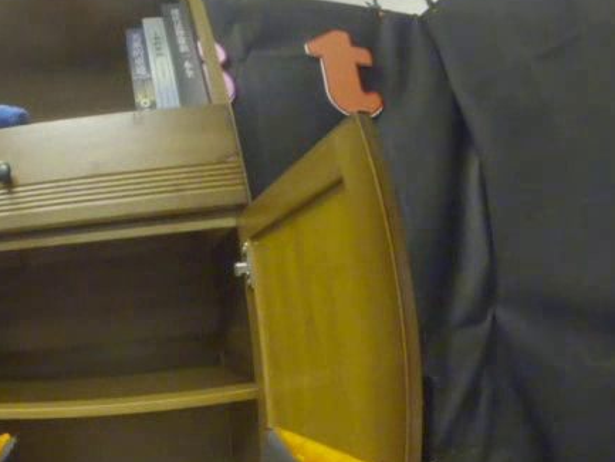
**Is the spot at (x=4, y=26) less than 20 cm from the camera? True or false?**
False.

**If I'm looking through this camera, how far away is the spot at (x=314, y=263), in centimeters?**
32.6

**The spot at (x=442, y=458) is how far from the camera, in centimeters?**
97.9

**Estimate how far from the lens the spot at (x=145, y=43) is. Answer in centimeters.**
62.8

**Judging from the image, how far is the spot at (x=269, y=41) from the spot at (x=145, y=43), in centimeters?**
45.7

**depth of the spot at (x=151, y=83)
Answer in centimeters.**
61.2

